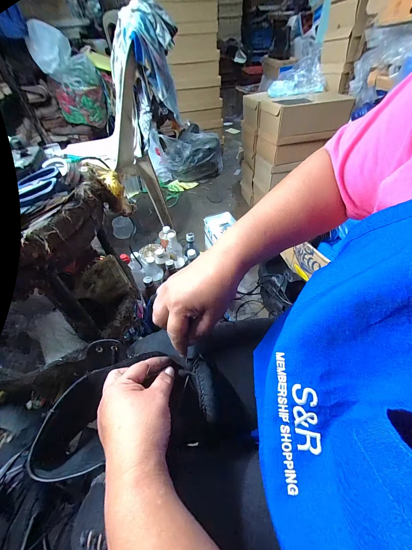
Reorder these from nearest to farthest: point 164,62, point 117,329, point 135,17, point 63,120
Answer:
point 117,329, point 135,17, point 164,62, point 63,120

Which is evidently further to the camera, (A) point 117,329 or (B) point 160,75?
(B) point 160,75

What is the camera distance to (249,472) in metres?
0.257

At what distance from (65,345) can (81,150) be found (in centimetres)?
90.7

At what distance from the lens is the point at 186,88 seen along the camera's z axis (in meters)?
1.426

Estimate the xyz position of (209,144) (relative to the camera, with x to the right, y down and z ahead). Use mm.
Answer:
(21, -803, 1416)

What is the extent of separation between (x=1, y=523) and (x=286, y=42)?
2.811 m

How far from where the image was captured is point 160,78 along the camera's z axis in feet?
2.262

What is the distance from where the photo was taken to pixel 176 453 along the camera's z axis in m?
0.264

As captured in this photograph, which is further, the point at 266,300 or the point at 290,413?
the point at 266,300

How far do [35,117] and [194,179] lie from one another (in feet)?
3.069

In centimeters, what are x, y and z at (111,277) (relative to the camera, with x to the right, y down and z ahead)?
(-23.1, 0.5, 56.5)

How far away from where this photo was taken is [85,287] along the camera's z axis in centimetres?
56.7

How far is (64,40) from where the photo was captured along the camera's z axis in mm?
1174

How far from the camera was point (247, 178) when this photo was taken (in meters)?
1.286

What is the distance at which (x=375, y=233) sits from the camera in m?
0.175

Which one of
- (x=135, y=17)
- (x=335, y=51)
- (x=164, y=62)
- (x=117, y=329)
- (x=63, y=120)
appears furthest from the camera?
(x=63, y=120)

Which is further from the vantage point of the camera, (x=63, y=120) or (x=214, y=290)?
(x=63, y=120)

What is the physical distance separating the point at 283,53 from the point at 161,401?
242.6 cm

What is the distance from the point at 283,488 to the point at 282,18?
114.01 inches

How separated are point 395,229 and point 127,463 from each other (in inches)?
10.12

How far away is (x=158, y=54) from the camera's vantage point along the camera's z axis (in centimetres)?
65.7

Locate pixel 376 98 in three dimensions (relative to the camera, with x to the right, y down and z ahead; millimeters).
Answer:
(644, -663, 869)
